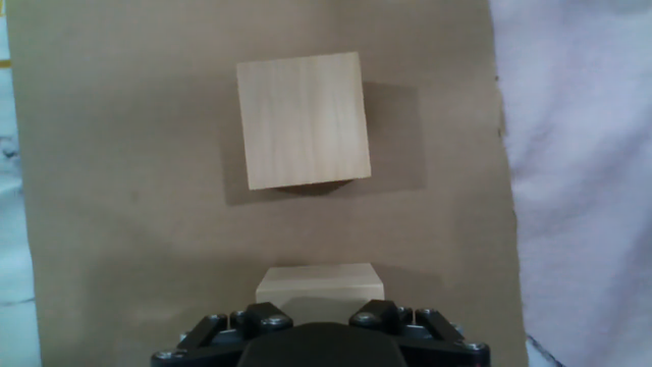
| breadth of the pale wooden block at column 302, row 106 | 5.7 centimetres |
